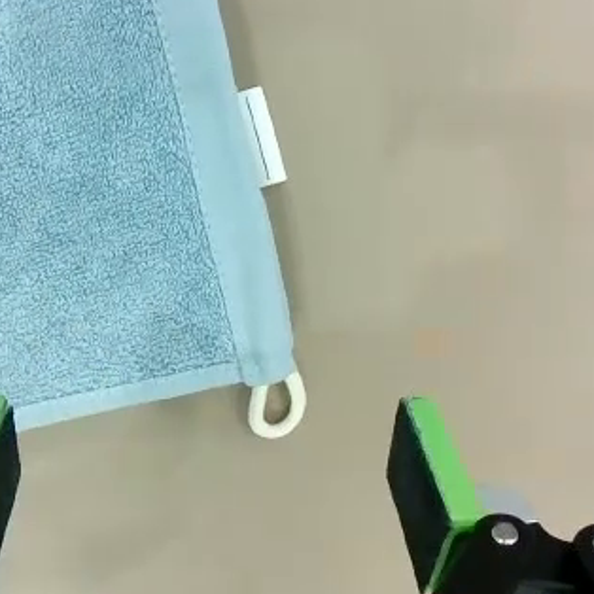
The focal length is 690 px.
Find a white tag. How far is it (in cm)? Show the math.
Position in the image: (263, 140)
Edge pixels: (250, 90), (274, 183)
Size in the image = √((274 - 250)² + (183 - 90)²) = 96 px
Actual size ≈ 3.0 cm
Distance = focal length × actual size / size in the image = 690 × 3.0 / 96 = 21.6 cm
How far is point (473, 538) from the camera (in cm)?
9.3
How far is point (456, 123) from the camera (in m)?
0.214
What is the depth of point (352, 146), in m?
0.213
